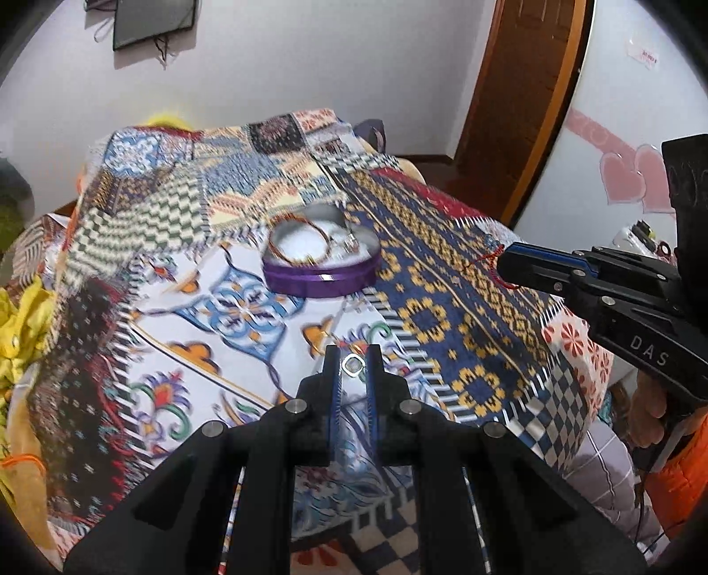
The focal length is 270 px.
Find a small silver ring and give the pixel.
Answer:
(352, 366)

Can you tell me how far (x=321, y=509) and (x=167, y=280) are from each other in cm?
21.6

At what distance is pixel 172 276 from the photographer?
21.2cm

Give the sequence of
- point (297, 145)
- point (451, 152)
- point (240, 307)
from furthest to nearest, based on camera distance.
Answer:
point (451, 152)
point (297, 145)
point (240, 307)

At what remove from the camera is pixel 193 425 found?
0.381 feet

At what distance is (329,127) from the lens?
0.664 m

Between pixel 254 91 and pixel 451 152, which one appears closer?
pixel 254 91

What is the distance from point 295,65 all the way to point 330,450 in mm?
1548

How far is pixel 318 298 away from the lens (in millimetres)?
225

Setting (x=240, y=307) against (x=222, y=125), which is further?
(x=222, y=125)

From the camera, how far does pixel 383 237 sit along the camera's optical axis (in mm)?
283

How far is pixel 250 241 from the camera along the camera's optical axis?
26.5 cm

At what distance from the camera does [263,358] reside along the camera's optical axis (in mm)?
166

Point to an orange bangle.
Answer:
(305, 239)

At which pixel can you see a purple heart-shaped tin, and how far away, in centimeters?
(320, 276), 20.9 centimeters

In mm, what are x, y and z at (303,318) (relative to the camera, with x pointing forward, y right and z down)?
(208, -39, 24)

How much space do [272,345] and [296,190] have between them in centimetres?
21.6

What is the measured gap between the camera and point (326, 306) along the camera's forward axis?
219 mm

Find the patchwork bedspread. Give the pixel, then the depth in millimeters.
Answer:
(442, 283), 237 millimeters

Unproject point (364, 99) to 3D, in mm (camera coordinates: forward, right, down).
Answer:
(1365, 64, -1134)

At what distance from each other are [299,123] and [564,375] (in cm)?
79.3

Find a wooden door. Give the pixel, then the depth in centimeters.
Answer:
[513, 88], 123.1 centimeters
